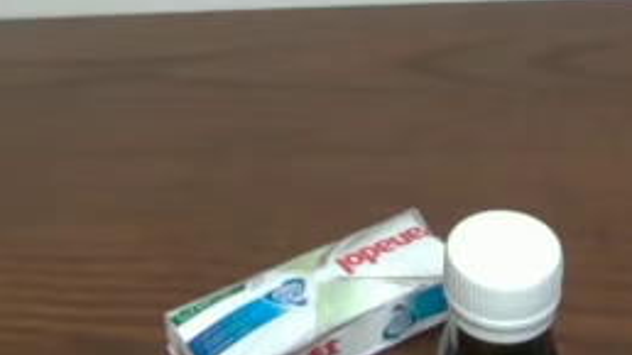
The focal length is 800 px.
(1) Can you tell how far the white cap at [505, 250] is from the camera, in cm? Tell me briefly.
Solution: The range from the camera to the white cap at [505, 250] is 19.7 cm.
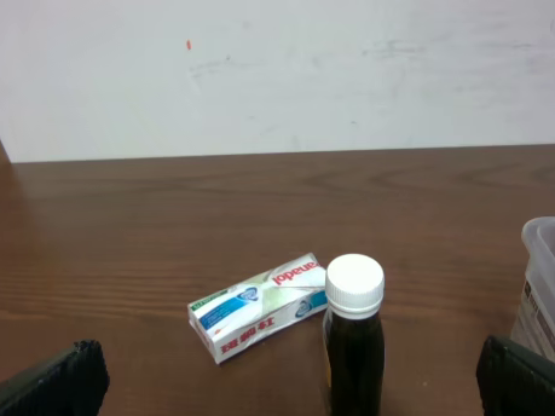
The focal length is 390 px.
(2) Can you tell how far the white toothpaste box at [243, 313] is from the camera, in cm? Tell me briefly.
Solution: The range from the camera to the white toothpaste box at [243, 313] is 28.8 cm.
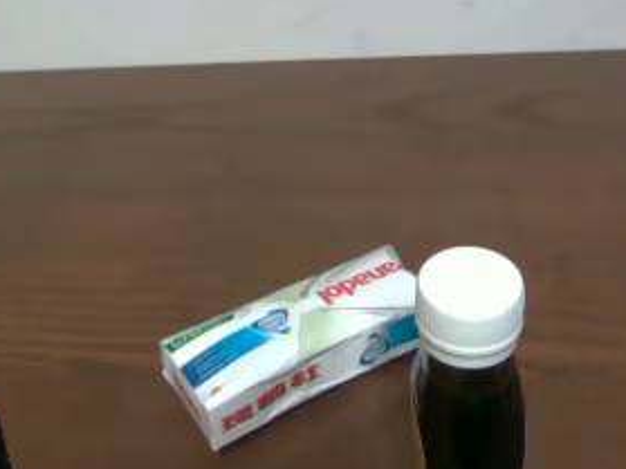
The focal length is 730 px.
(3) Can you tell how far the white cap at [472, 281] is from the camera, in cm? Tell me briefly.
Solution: The range from the camera to the white cap at [472, 281] is 19.7 cm.
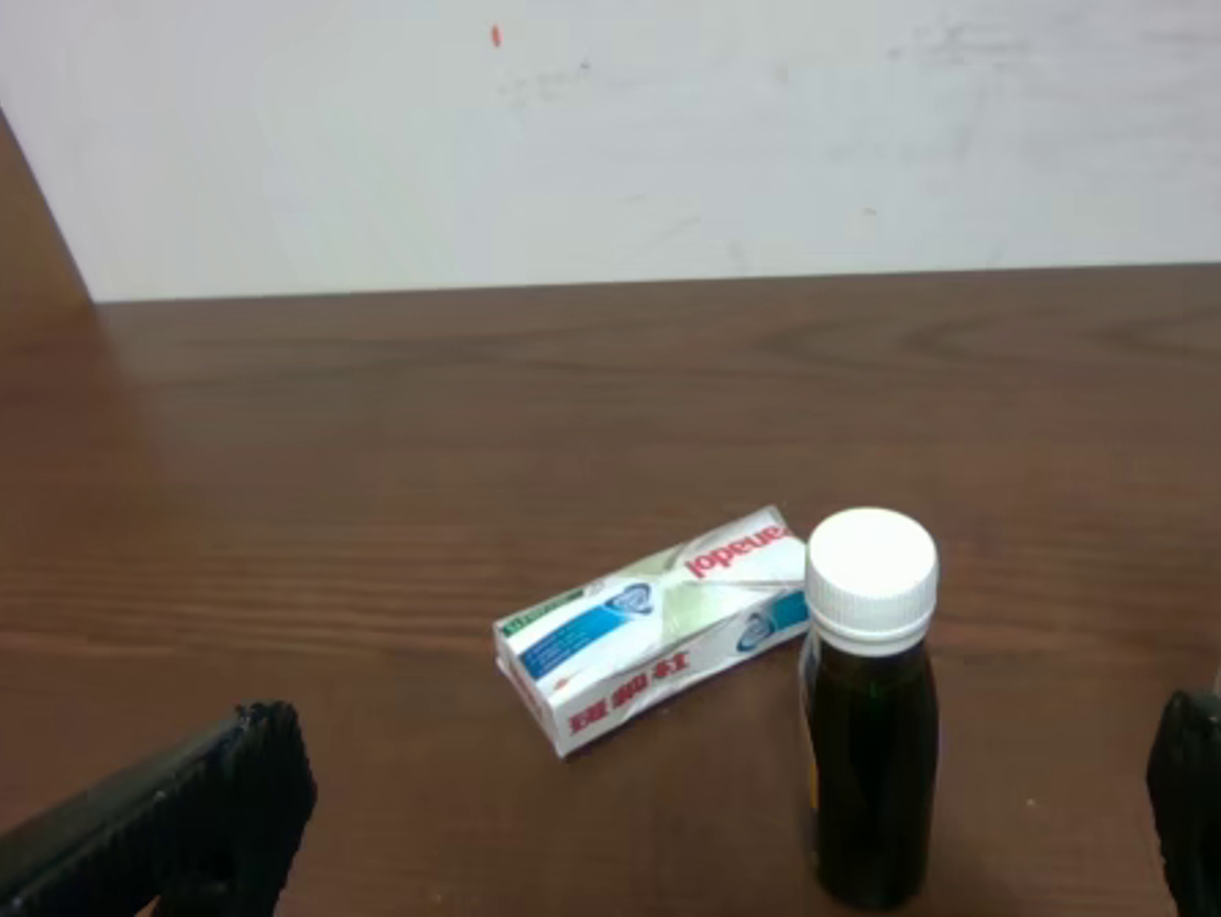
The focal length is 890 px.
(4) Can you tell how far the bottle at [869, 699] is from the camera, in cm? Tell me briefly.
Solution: The range from the camera to the bottle at [869, 699] is 20.3 cm.
